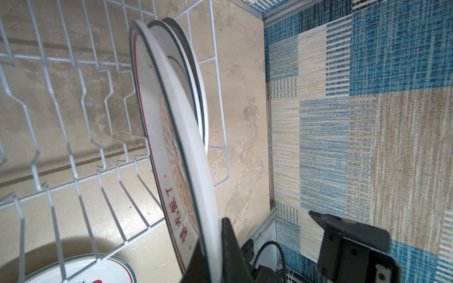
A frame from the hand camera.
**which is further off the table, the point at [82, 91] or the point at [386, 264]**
the point at [386, 264]

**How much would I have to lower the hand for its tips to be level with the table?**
0.240 metres

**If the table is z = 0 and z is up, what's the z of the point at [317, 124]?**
0.163 metres

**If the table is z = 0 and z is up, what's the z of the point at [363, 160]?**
0.287 metres

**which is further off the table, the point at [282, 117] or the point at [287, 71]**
the point at [287, 71]

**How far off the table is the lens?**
0.304 metres

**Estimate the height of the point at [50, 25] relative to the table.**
0.000 metres

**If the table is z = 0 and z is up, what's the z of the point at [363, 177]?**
0.289 metres

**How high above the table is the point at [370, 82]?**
0.292 metres

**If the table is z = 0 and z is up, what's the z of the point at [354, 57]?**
0.255 metres

